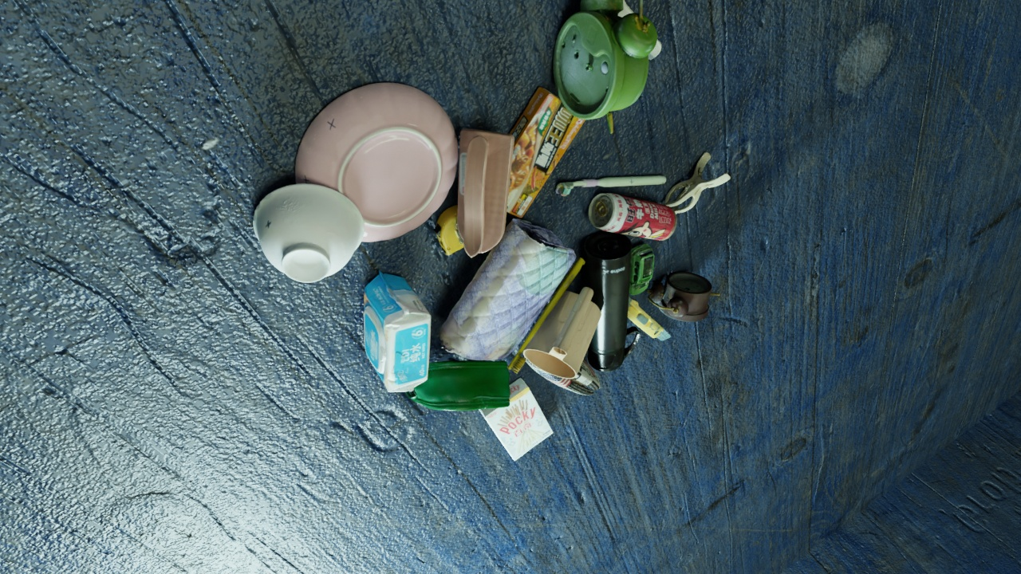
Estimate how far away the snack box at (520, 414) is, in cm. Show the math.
Edges: (510, 384), (547, 437)
Real span across the view ≈ 10.8 cm
Span in pixels = √((547 − 510)² + (437 − 384)²) = 65 px
Focal length ≈ 730 px
Depth = focal length × real span ÷ span in pixels = 730 × 10.8 ÷ 65 = 121.3 cm
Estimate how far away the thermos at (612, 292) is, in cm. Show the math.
Edges: (605, 231), (614, 370)
Real span across the view ≈ 21.4 cm
Span in pixels = √((614 − 605)² + (370 − 231)²) = 139 px
Depth = focal length × real span ÷ span in pixels = 730 × 21.4 ÷ 139 = 112.4 cm
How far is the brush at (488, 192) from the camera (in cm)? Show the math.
Edges: (487, 131), (473, 257)
Real span across the view ≈ 14.8 cm
Span in pixels = √((487 − 473)² + (257 − 131)²) = 127 px
Depth = focal length × real span ÷ span in pixels = 730 × 14.8 ÷ 127 = 85.1 cm
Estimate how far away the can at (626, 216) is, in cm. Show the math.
Edges: (588, 207), (675, 227)
Real span across the view ≈ 12.8 cm
Span in pixels = √((675 − 588)² + (227 − 207)²) = 89 px
Depth = focal length × real span ÷ span in pixels = 730 × 12.8 ÷ 89 = 105.0 cm
